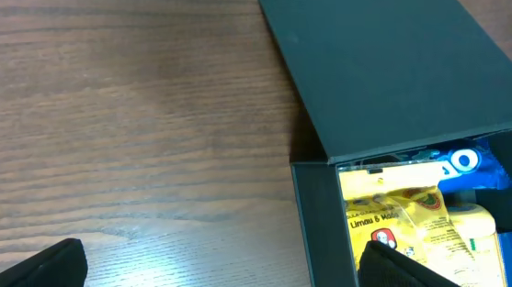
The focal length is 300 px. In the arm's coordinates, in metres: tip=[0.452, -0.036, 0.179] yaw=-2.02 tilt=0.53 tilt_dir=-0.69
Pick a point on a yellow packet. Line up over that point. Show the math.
Yellow packet: at (402, 217)
Going straight down, the gripper lands at: (191, 197)
Offset right in the picture ≈ 0.158 m
Offset up in the picture ≈ -0.009 m
Picture right, in the arm's axes = (cos(yaw), sin(yaw)) = (cos(-2.02), sin(-2.02)) = (-0.434, -0.901)
Picture up, in the arm's axes = (-sin(yaw), cos(yaw)) = (0.901, -0.434)
Move = offset right × picture right + offset up × picture up = 0.158 × (-0.434, -0.901) + (-0.009) × (0.901, -0.434) = (-0.077, -0.138) m
Goal = tip + move = (0.452, -0.036) + (-0.077, -0.138) = (0.375, -0.174) m
Distance to move = √((-0.077)² + (-0.138)²) = 0.158 m
Lined up before the move (within 0.02 m)? 0.158 ≥ 0.02, so no
